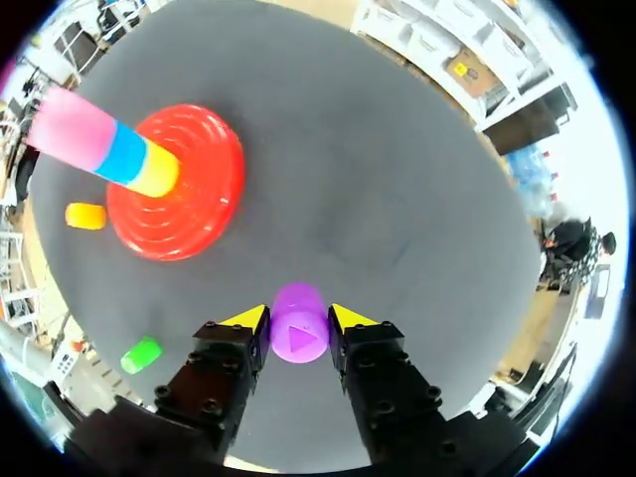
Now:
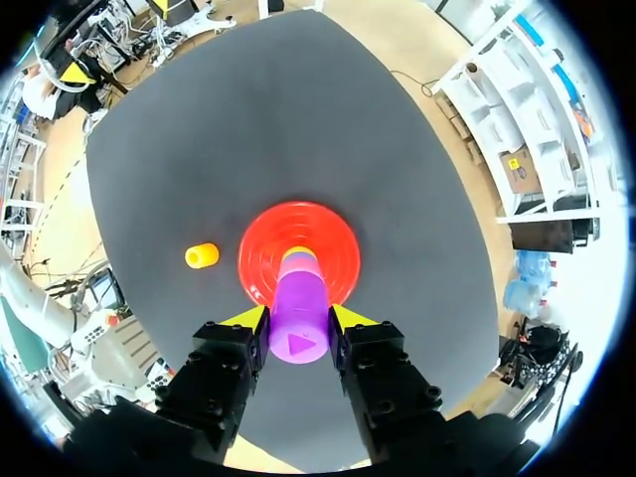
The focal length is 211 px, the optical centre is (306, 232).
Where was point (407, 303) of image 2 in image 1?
[347, 184]
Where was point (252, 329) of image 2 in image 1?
on the gripper
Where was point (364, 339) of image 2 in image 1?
on the gripper
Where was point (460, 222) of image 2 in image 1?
[380, 73]
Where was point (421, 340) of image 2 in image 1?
[410, 243]
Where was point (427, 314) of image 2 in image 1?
[395, 196]
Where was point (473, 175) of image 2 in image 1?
hidden
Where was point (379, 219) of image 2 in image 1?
[252, 97]
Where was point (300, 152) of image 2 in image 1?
[161, 88]
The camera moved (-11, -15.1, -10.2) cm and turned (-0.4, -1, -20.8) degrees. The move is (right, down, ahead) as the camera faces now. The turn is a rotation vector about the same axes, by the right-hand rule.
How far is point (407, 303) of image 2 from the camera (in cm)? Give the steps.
In image 1: (347, 184)
Lens distortion: too large to triangulate
Estimated depth ≈ 30.9 cm
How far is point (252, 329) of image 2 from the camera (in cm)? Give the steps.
In image 1: it moves with the camera, so can't triangulate
Estimated depth ≈ 8.4 cm
